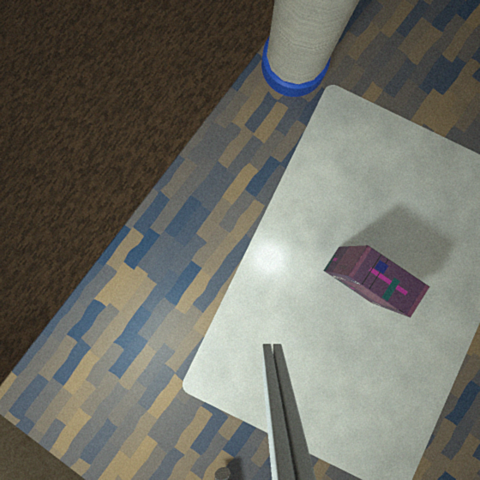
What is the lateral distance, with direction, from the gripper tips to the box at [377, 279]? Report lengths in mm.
124 millimeters to the right
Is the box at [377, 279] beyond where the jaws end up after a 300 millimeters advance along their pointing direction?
No
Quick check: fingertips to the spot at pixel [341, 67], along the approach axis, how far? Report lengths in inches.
About 11.0 inches
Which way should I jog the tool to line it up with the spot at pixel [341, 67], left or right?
Right
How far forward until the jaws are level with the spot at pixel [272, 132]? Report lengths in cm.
About 26.1 centimeters
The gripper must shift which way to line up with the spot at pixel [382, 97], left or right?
Right
